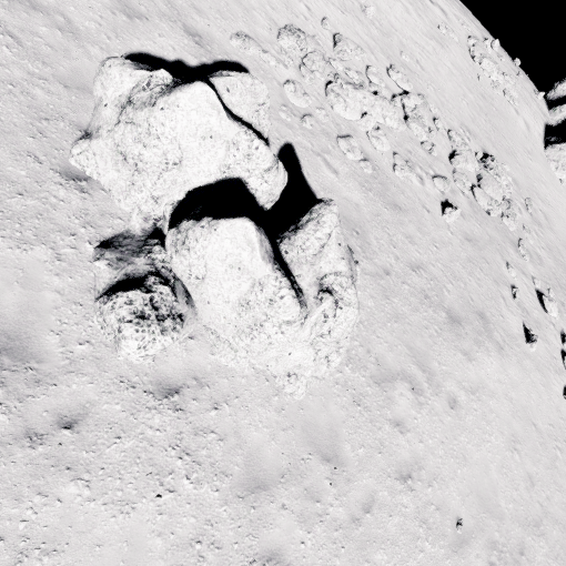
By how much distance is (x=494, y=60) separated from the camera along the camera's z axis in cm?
2344

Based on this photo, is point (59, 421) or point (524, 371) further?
point (524, 371)

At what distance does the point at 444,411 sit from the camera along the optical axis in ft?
31.3

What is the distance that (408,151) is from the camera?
14.0 metres

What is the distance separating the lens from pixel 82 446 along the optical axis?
190 inches

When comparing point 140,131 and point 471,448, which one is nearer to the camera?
point 140,131

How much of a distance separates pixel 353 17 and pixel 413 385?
1581 centimetres

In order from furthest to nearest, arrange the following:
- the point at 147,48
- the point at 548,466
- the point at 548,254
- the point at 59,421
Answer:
the point at 548,254 → the point at 548,466 → the point at 147,48 → the point at 59,421

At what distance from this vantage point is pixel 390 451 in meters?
7.97

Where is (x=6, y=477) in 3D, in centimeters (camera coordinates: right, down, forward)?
(-340, 240, 428)

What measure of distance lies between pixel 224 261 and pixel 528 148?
2446cm

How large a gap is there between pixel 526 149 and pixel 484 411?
61.0 feet

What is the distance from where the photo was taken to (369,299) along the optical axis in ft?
31.3

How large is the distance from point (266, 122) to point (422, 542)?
376 inches

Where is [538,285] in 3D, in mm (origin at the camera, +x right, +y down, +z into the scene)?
(11627, 167, 16007)

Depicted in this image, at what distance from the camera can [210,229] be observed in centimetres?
528

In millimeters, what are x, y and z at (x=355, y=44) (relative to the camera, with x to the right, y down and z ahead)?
(2943, -9574, 14817)

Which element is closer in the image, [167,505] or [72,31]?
[167,505]

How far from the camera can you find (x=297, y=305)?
18.2ft

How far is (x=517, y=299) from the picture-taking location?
1426 centimetres

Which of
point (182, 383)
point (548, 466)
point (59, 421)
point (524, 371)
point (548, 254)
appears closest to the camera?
point (59, 421)

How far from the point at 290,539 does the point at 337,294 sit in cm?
432

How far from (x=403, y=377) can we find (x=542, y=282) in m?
12.0
